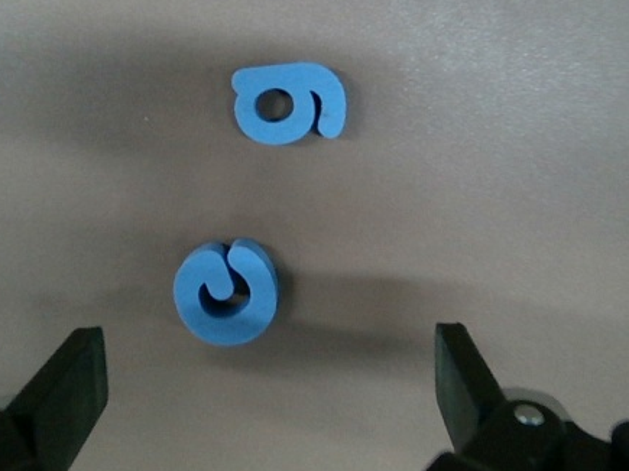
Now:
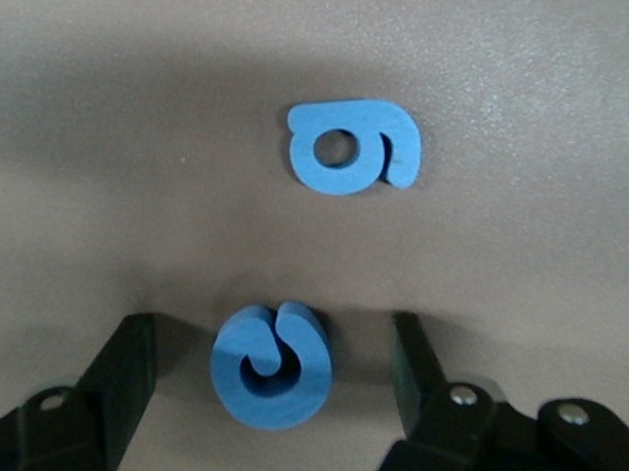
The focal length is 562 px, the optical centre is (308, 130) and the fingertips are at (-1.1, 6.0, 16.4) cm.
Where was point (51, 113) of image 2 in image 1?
[32, 81]
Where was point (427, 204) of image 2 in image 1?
[355, 152]
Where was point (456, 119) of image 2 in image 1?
[378, 78]
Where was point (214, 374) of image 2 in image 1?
[177, 299]
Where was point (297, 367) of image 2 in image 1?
[247, 292]
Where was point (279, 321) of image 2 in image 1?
[231, 253]
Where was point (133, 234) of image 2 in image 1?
[106, 184]
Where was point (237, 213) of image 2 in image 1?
[194, 163]
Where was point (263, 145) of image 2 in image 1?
[214, 104]
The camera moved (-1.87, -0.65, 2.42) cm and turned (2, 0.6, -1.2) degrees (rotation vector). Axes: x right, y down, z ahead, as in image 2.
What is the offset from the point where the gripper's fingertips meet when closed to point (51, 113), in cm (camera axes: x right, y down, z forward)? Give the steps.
Match in image 1: (32, 81)
Lens distortion: small
Without the rotation = (32, 81) rotated by (-2, -0.6, 1.2) degrees = (26, 95)
Shift in x = 26 - 51 = -25 px
Pixels from centre = 26 - 308 = -282 px
Depth = (focal length × move right - pixels from centre × move ahead) / shift = (562 × (-1.87) - (-282) × 2.42) / (-25) = (-1050.94 - (-682.44)) / (-25) = -368.5 / (-25) = 14.7 cm
Right of the camera = (x - centre x) × depth / focal length = (51 - 308) × 14.7 / 562 = -6.7 cm
Down from the camera = (y - centre y) × depth / focal length = (113 - 130) × 14.7 / 562 = -0.4 cm
Offset = (right, down, depth) - fingertips = (-6.7, -0.4, 14.7) - (-1.1, 6.0, 16.4) = (-5.6, -6.4, -1.7) cm
Between the fingers? no
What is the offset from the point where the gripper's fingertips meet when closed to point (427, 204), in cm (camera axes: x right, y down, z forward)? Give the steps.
Match in image 1: (355, 152)
Lens distortion: small
Without the rotation = (355, 152) rotated by (-2, -0.6, 1.2) degrees = (348, 173)
Shift in x = 348 - 427 = -79 px
Pixels from centre = 348 - 308 = 40 px
Depth = (focal length × move right - pixels from centre × move ahead) / shift = (562 × (-1.87) - 40 × 2.42) / (-79) = (-1050.94 - 96.8) / (-79) = -1147.74 / (-79) = 14.5 cm
Right of the camera = (x - centre x) × depth / focal length = (427 - 308) × 14.5 / 562 = 3.1 cm
Down from the camera = (y - centre y) × depth / focal length = (204 - 130) × 14.5 / 562 = 1.9 cm
Offset = (right, down, depth) - fingertips = (3.1, 1.9, 14.5) - (-1.1, 6.0, 16.4) = (4.2, -4.1, -1.9) cm
Between the fingers? no
